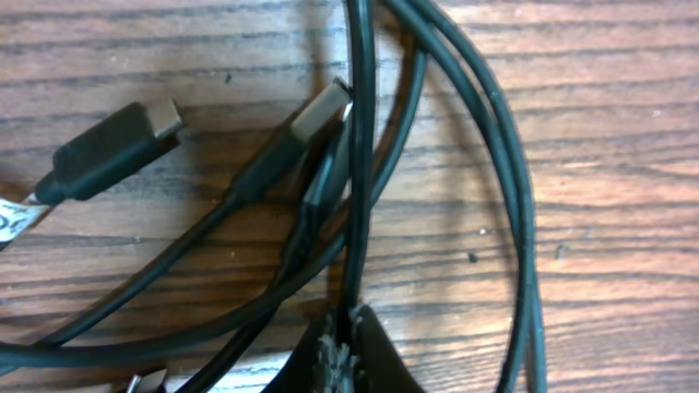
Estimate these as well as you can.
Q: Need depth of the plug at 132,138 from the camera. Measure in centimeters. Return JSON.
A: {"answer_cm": 7.2}
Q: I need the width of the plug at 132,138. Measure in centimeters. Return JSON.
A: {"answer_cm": 1.2}
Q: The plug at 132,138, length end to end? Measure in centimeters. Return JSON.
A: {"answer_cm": 3.6}
